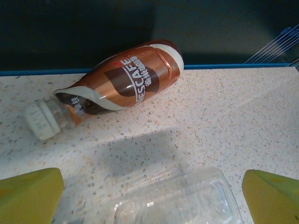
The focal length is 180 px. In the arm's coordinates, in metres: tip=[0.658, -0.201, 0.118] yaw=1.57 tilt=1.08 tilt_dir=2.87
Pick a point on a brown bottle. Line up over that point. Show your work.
Brown bottle: pixel (125, 79)
Going straight down, the gripper lands at: (106, 196)
Offset right in the picture ≈ -0.008 m, ignoring height (the point only appears right of the landing spot because of the viewpoint)
Offset up in the picture ≈ 0.093 m
Picture right, in the arm's axes = (cos(yaw), sin(yaw)) = (cos(1.57), sin(1.57)) = (0.001, 1.000)
Picture up, in the arm's axes = (-sin(yaw), cos(yaw)) = (-1.000, 0.001)
Move = offset right × picture right + offset up × picture up = -0.008 × (0.001, 1.000) + 0.093 × (-1.000, 0.001) = (-0.093, -0.008) m
Target = tip + move = (0.658, -0.201) + (-0.093, -0.008) = (0.565, -0.209) m
Length of the move = √((-0.093)² + (-0.008)²) = 0.093 m
Lined up before moving (within 0.02 m)? 0.093 ≥ 0.02, so no
